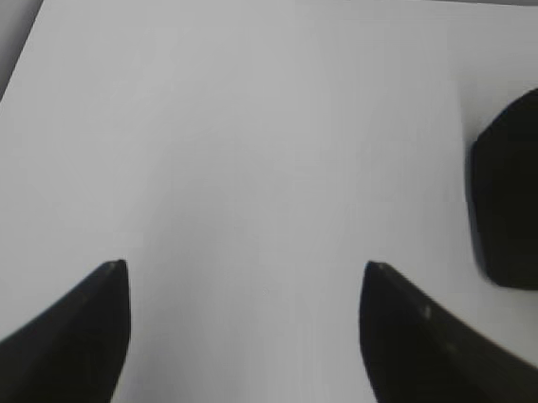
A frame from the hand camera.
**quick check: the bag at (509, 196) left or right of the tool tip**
right

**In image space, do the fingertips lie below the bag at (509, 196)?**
yes

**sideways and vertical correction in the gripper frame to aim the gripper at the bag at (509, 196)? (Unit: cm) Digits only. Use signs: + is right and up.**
21.3, -7.9

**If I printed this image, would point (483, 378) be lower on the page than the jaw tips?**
yes

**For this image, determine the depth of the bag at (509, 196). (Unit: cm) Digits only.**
37.2

